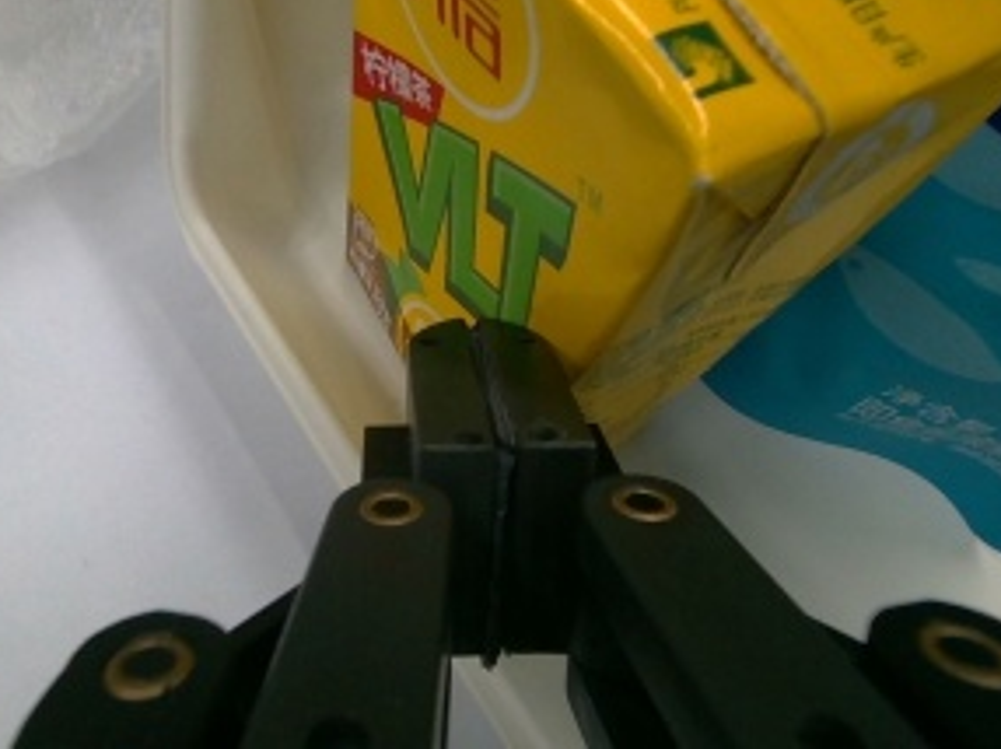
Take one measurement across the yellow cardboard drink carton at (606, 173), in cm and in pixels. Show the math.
Actual size ≈ 8.2 cm
Endpoints: (351, 173), (925, 173)
Apparent size = 925 − 351 = 574 px
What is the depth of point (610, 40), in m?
0.064
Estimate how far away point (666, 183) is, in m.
0.066
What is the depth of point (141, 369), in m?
0.162
